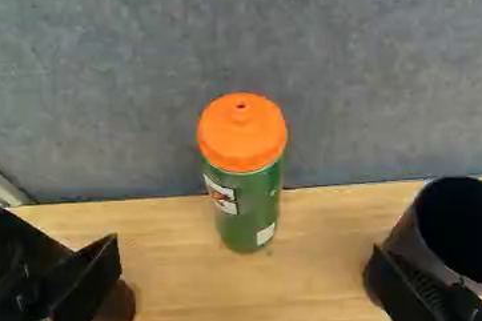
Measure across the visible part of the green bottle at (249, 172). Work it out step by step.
Real size ~ 6.5 cm
Endpoints: (203, 172), (281, 172)
Apparent size = 281 - 203 = 78 px
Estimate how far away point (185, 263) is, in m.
0.397
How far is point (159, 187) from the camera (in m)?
0.460
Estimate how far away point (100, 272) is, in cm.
15.8
